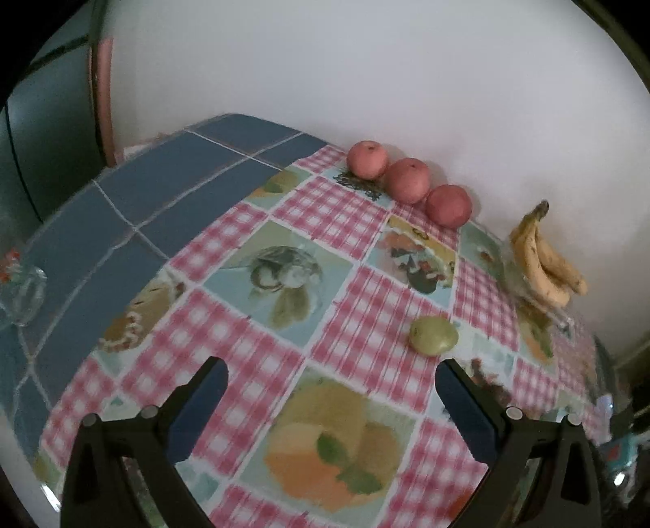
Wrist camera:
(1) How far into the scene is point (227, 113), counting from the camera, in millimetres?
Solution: 467 millimetres
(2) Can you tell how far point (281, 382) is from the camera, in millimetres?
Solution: 191 millimetres
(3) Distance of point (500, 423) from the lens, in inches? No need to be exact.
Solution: 2 inches
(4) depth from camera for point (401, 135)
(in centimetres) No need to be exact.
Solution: 39 centimetres
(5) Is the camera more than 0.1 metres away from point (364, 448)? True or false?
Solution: true
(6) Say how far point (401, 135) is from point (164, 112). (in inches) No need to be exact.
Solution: 30 inches
